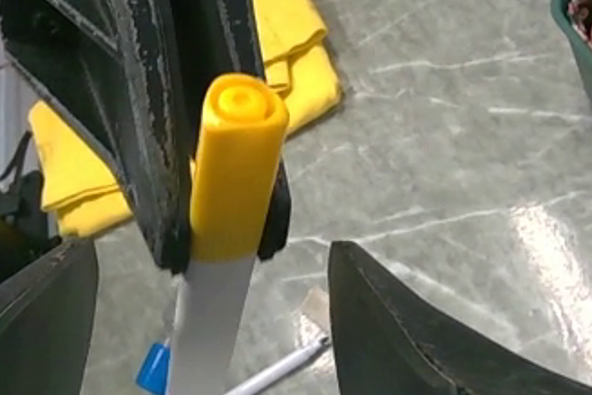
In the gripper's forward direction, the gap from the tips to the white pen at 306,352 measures 12cm.
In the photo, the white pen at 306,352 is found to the right of the gripper.
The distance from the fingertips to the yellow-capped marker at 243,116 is 6cm.
